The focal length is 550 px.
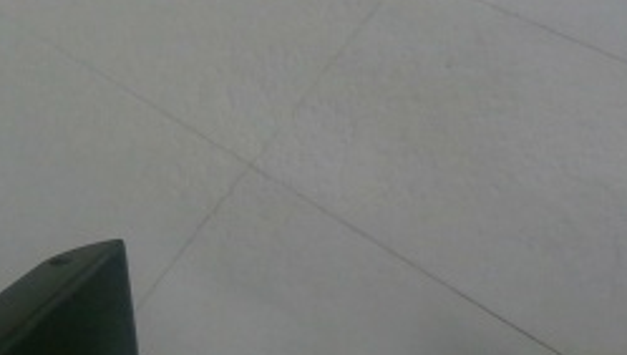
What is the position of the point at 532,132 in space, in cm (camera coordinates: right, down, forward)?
(6.8, -1.4, 16.8)

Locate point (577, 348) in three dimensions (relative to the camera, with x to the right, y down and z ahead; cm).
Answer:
(7.1, 4.6, 13.9)

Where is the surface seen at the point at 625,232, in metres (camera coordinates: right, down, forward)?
(0.089, 0.016, 0.150)

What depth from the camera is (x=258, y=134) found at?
0.18 metres

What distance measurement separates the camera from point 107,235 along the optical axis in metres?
0.18

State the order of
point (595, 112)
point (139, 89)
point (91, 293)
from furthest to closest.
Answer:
point (139, 89) → point (595, 112) → point (91, 293)

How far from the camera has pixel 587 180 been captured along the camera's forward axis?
15.9 cm

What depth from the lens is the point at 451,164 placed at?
0.17 m

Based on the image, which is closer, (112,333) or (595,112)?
(112,333)

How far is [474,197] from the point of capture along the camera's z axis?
0.16 m

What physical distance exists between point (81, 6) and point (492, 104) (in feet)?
0.53

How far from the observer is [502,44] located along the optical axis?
18.4 centimetres

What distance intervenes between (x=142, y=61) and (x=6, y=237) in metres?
0.08

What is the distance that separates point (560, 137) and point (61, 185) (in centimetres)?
16.4

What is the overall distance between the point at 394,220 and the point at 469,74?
57mm

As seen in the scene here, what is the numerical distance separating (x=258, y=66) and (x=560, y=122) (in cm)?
10.3

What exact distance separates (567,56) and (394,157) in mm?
67

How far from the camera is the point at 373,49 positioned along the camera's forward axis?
0.19 metres

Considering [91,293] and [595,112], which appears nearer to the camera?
[91,293]

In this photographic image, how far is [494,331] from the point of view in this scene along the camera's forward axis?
0.475 feet

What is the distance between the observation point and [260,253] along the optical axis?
167mm

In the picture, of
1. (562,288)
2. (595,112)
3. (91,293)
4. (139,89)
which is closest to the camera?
(91,293)
